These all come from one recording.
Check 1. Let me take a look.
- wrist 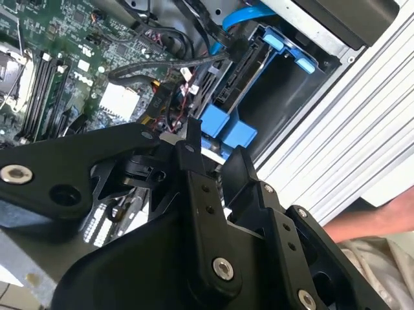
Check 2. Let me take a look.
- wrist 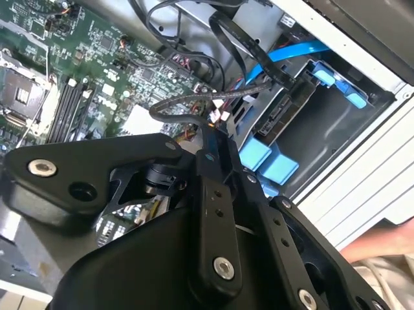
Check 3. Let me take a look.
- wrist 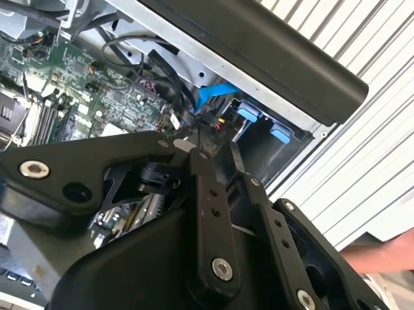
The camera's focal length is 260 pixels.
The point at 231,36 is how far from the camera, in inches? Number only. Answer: 6.4
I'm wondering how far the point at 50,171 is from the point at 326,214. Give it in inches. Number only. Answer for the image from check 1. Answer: 20.4
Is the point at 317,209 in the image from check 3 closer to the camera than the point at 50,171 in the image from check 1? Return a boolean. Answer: false
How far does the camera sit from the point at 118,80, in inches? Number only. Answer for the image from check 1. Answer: 7.7
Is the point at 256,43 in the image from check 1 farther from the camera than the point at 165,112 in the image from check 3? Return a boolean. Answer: false
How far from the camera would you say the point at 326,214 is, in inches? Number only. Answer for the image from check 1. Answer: 19.4
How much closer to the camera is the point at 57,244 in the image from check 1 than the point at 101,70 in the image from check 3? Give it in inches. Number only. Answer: 10.4
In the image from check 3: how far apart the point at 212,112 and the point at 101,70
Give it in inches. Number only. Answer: 7.8
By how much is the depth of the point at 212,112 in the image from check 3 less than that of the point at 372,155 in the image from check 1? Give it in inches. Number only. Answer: 8.0
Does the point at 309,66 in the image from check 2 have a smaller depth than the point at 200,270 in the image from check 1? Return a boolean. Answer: false
